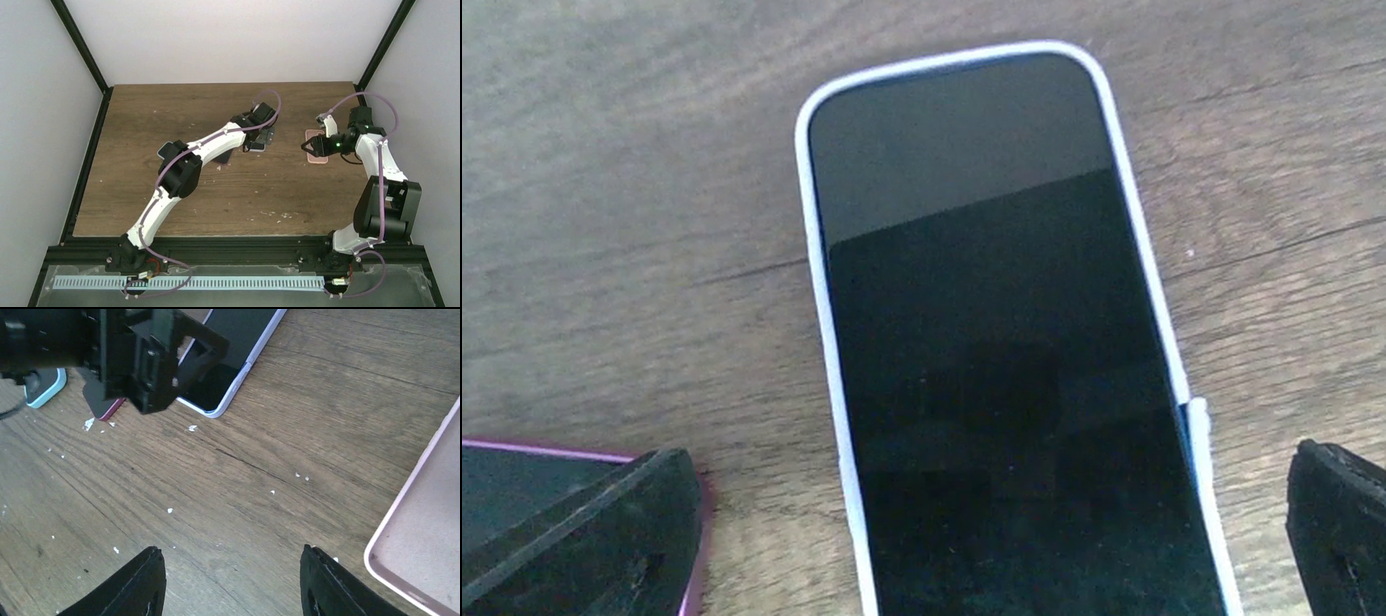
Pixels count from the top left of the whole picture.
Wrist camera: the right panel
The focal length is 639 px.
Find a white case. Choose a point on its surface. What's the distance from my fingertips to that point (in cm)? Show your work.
Where the fingertips would meet: pixel (992, 485), depth ≈ 9.5 cm
White case: pixel (998, 347), depth ≈ 13.9 cm
Ahead = object depth - fingertip depth = 13.9 - 9.5 = 4.4 cm
Right of the fingertips ≈ 0.2 cm
Down from the fingertips ≈ -1.4 cm
Straight-line distance = √(ahead² + right² + down²) = √(4.4² + 0.2² + (-1.4)²) = 4.6 cm
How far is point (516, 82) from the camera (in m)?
0.170
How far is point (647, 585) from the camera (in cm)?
8.2
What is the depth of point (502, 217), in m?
0.162
